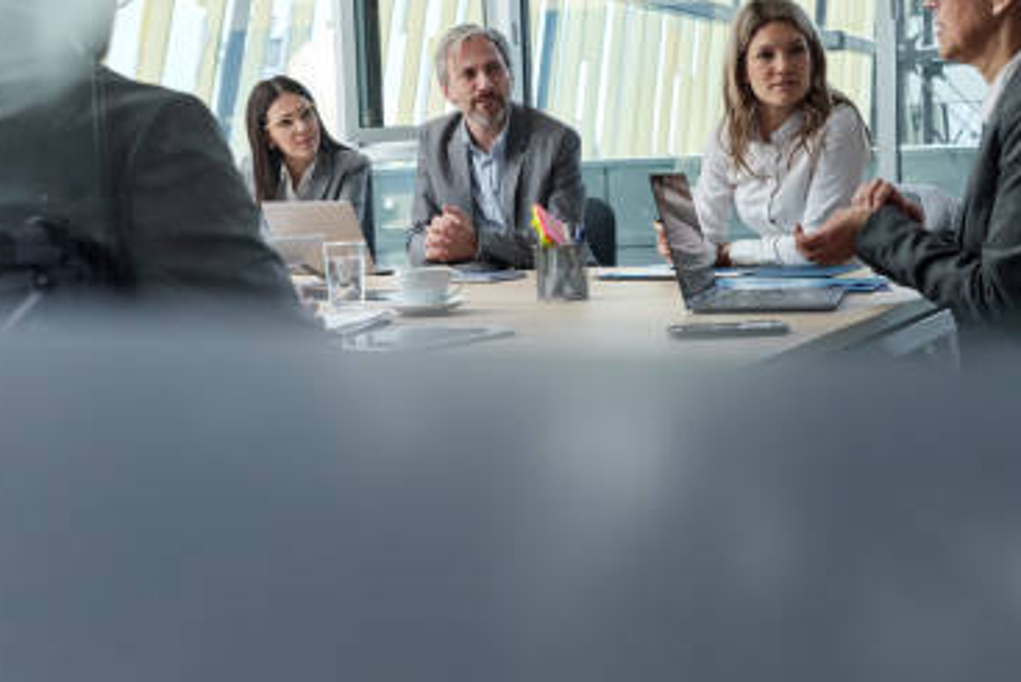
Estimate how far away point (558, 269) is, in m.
2.275
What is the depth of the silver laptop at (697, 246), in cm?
212.6
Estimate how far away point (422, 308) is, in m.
2.067
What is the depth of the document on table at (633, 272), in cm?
275.6
